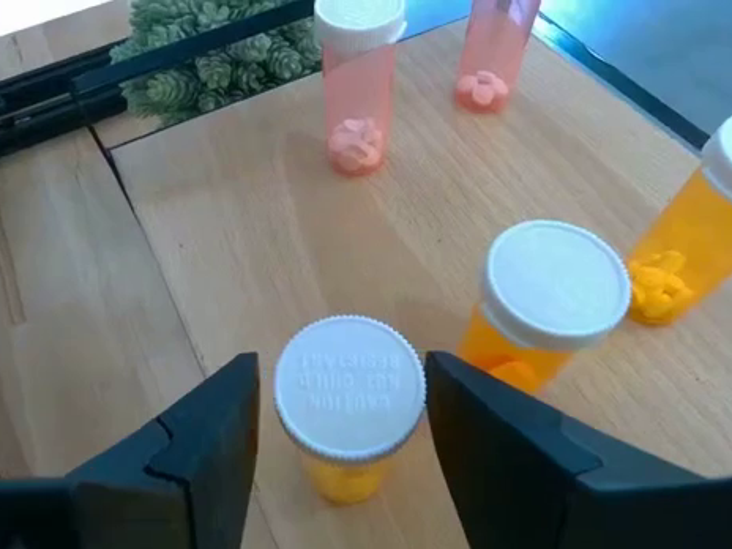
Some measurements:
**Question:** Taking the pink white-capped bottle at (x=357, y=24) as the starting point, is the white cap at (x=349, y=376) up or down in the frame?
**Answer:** down

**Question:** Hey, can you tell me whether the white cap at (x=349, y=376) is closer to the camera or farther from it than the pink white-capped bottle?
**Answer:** closer

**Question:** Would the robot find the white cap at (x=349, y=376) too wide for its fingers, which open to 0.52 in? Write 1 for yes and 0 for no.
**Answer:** 1

